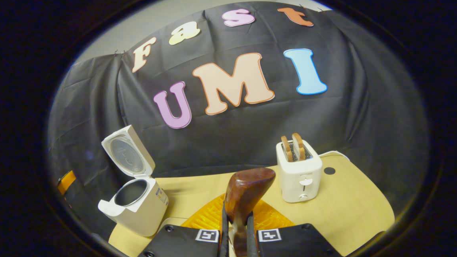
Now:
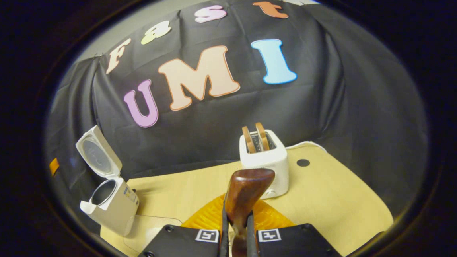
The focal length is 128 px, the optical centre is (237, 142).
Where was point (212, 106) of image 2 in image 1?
[247, 113]
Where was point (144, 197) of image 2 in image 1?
[173, 198]
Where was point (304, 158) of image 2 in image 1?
[330, 166]
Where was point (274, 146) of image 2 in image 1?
[310, 156]
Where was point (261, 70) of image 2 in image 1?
[293, 79]
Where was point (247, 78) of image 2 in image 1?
[281, 87]
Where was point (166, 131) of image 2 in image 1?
[198, 134]
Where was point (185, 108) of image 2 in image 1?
[220, 112]
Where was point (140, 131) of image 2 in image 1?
[170, 132]
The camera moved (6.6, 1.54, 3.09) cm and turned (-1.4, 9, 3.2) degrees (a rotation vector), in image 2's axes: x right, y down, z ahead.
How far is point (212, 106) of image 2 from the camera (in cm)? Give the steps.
Match in image 1: (247, 113)
Lens distortion: too large to triangulate
Depth ≈ 58.7 cm
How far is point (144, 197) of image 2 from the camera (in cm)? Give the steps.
Match in image 1: (173, 198)
Lens distortion: too large to triangulate
Depth ≈ 42.5 cm
